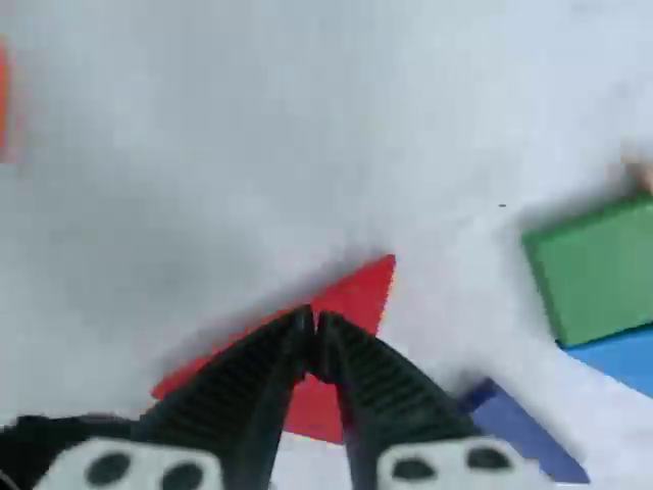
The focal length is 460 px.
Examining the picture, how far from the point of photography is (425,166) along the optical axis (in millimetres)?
135

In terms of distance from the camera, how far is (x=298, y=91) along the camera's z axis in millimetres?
130

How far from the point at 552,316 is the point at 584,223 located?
0.107 feet

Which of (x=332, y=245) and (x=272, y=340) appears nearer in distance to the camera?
(x=272, y=340)

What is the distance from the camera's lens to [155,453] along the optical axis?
75 mm

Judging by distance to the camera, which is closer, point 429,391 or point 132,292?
point 429,391

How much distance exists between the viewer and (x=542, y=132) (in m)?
0.13

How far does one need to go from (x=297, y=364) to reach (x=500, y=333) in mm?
77

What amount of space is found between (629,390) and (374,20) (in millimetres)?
150

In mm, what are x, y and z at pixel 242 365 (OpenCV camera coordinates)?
(-21, 26, 101)

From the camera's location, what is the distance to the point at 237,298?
6.03 inches

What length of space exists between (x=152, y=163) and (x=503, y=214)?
0.351 feet

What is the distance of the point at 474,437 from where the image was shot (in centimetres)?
8.2

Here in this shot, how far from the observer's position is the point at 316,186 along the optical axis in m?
0.14

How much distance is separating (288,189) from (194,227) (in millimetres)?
32

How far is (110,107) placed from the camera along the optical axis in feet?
0.44

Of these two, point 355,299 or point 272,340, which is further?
point 355,299

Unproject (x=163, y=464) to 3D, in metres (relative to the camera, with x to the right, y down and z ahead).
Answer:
(-0.027, 0.035, 0.073)

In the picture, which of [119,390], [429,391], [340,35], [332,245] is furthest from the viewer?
[119,390]

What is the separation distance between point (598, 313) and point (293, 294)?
0.10 meters

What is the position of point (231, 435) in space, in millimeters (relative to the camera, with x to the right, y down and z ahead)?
(-19, 34, 83)

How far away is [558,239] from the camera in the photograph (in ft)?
0.46

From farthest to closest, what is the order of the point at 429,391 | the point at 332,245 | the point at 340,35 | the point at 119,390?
the point at 119,390, the point at 332,245, the point at 340,35, the point at 429,391
